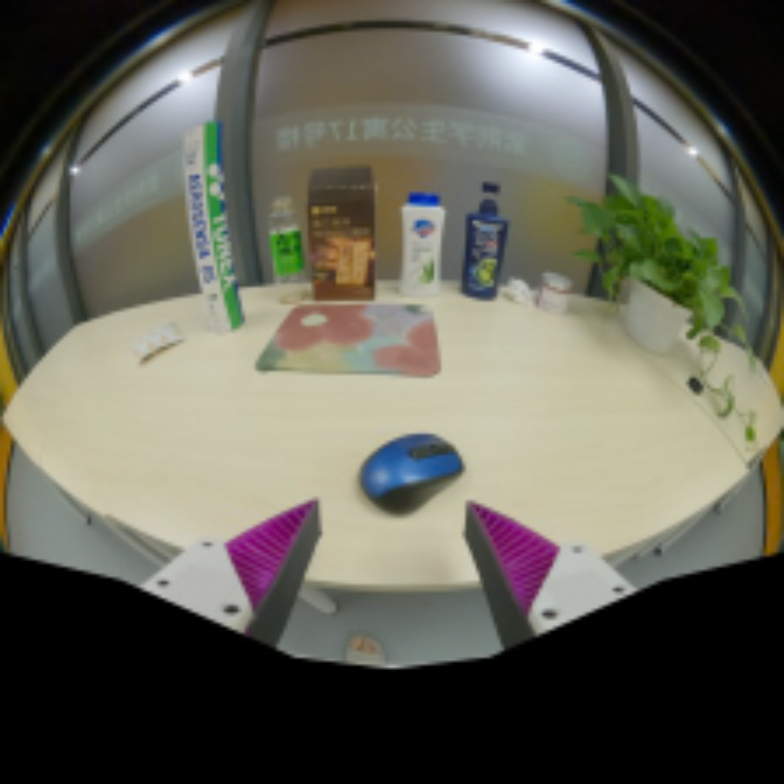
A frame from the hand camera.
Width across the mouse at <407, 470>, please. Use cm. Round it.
5 cm
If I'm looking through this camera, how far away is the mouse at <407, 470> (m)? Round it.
0.24 m
